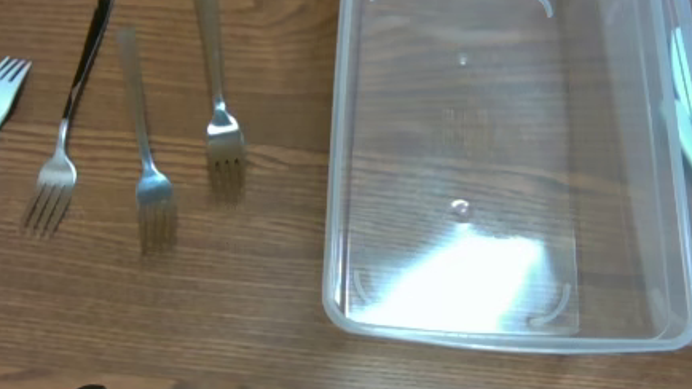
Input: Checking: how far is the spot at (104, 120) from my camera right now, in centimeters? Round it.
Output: The spot at (104, 120) sits about 37 cm away.
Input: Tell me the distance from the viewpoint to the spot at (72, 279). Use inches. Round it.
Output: Estimated at 13 in.
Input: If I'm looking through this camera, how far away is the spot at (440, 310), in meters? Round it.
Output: The depth is 0.33 m.
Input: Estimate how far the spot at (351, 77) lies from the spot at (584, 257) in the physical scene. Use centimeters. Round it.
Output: They're about 21 cm apart.
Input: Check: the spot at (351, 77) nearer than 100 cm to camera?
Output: Yes.
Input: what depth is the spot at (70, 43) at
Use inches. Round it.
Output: Somewhere near 15 in.
